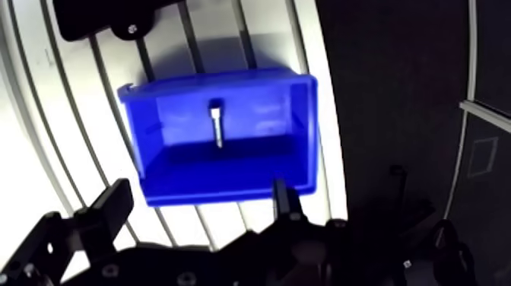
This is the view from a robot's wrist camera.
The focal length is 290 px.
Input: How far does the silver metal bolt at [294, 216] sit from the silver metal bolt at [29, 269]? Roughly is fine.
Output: My estimate is 114mm.
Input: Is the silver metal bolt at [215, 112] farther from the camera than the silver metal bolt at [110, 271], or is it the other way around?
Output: The silver metal bolt at [215, 112], I'd say.
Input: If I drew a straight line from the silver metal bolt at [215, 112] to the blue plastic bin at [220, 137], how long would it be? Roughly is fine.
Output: approx 28mm
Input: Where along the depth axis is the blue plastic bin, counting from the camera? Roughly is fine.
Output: Looks like 292mm.
